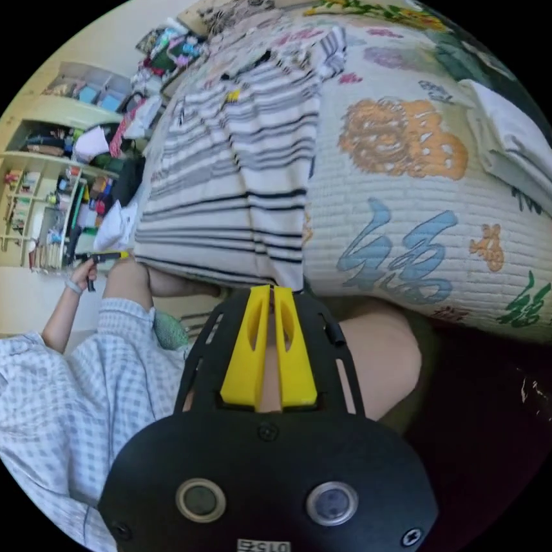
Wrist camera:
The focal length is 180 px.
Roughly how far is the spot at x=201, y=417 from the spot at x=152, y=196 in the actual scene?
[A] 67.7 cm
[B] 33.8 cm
A
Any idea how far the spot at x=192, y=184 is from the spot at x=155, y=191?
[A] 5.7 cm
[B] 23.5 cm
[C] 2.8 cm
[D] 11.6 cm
B
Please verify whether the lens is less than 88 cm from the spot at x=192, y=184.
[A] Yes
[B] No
A
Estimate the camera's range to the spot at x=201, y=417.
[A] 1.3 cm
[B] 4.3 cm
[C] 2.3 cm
B
